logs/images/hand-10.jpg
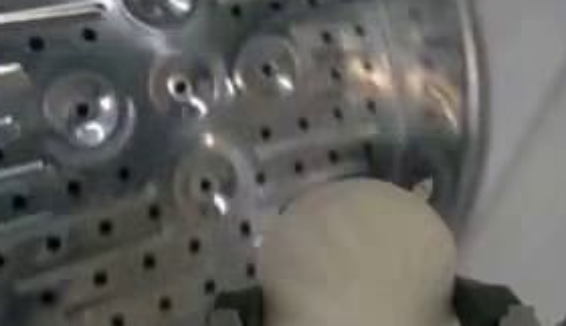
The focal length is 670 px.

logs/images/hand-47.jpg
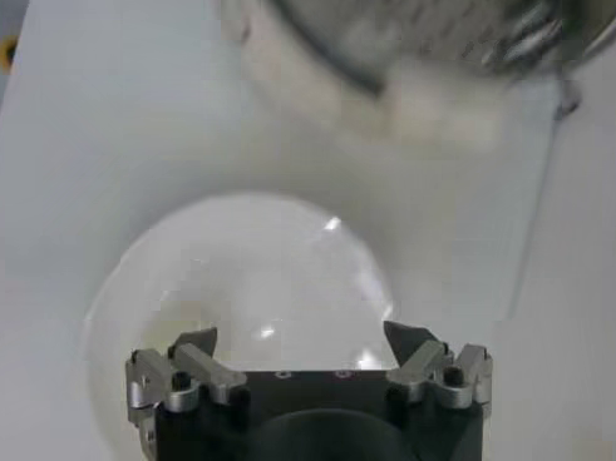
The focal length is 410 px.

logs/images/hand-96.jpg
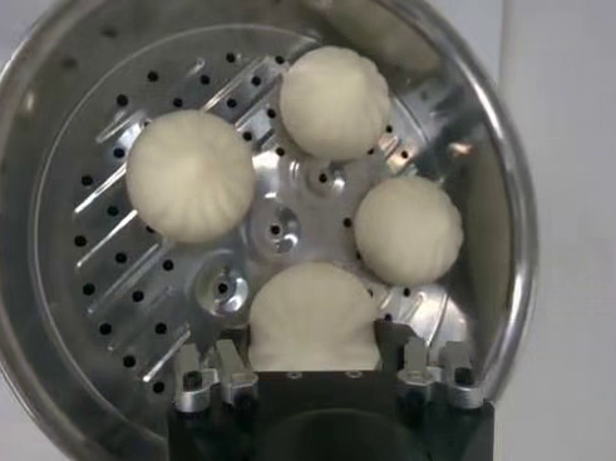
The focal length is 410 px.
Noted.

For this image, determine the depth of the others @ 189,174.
It's roughly 21.1 centimetres from the lens.
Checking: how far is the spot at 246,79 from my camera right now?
The spot at 246,79 sits about 28.1 centimetres away.
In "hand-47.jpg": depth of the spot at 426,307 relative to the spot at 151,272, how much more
Roughly 11.0 centimetres farther from the camera.
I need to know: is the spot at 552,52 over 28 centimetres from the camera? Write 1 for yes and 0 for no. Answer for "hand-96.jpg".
1
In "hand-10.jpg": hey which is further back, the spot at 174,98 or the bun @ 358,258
My answer is the spot at 174,98.
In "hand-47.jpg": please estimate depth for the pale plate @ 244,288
It's about 41.3 centimetres away.
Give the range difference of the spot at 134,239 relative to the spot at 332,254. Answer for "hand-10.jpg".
About 11.5 centimetres further away.
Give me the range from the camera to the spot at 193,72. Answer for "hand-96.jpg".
Looks like 27.0 centimetres.
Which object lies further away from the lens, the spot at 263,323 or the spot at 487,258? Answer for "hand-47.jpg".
My answer is the spot at 487,258.
